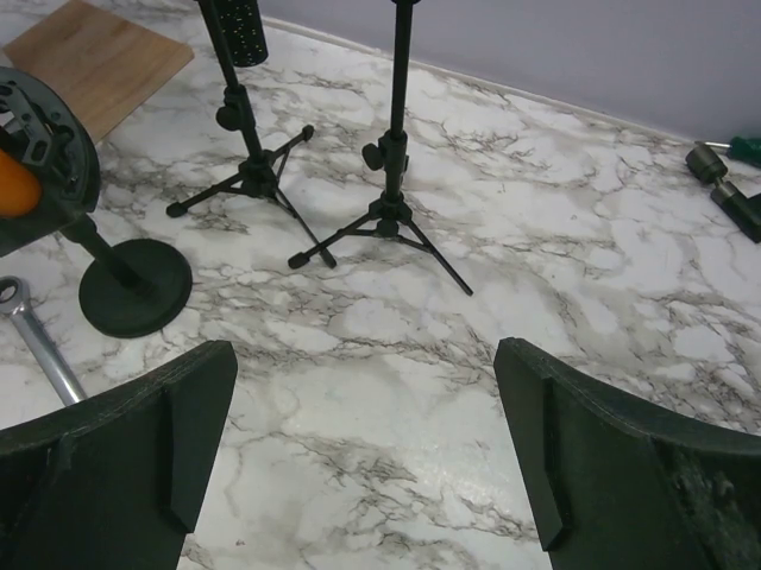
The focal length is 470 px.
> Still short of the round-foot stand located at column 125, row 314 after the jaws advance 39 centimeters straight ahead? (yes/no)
No.
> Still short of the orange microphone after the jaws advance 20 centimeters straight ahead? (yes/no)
No.
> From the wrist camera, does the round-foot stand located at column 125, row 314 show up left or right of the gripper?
Left.
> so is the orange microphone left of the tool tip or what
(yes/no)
Yes.
